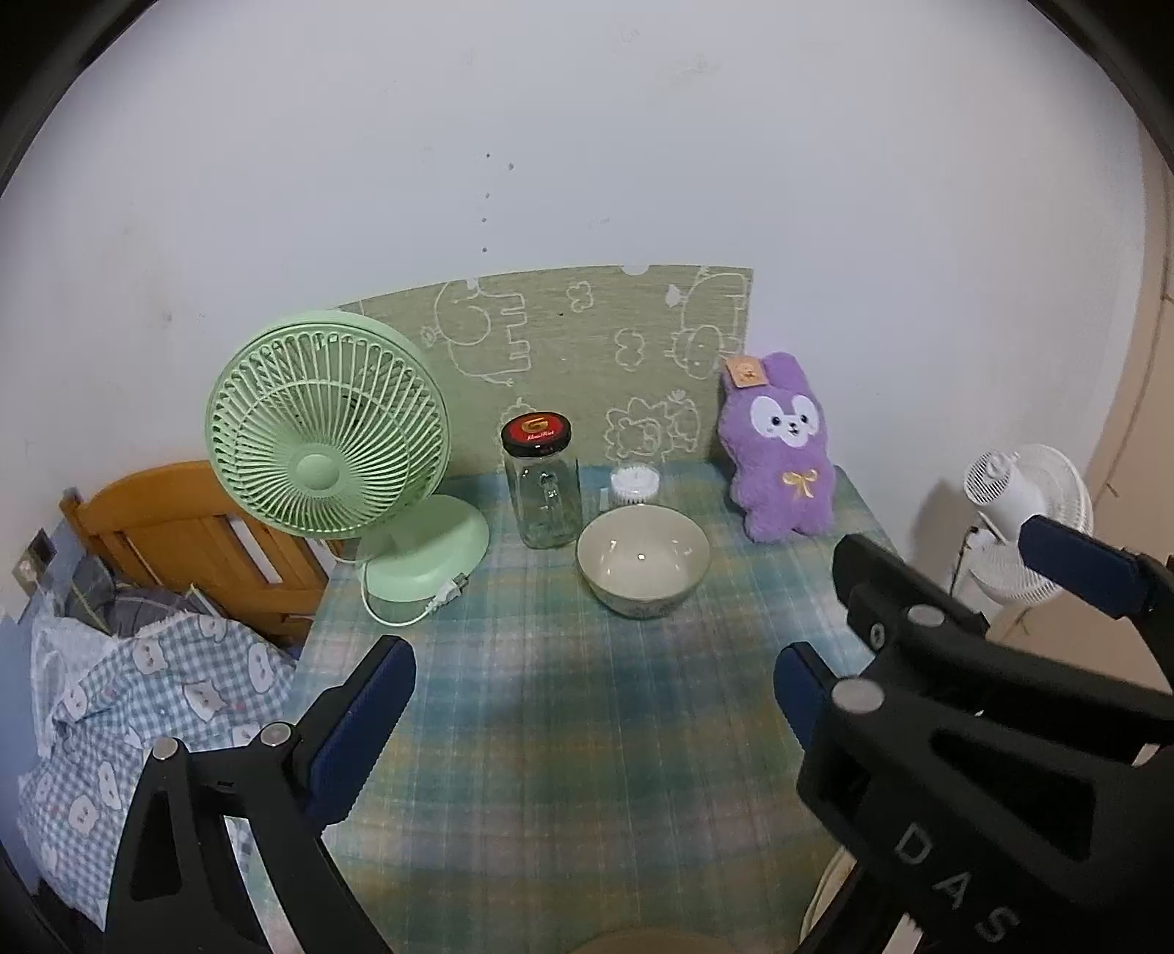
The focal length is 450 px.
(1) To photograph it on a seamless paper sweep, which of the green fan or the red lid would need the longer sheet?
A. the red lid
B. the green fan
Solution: B
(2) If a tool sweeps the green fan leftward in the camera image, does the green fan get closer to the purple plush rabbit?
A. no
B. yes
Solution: A
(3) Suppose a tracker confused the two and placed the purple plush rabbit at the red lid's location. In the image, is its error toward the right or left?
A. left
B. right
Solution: A
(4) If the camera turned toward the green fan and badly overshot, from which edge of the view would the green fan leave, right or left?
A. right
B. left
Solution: A
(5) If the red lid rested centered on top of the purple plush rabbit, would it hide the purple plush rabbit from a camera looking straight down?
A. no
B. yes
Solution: A
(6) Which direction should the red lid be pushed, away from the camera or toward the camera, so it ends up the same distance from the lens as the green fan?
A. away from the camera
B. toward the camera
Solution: B
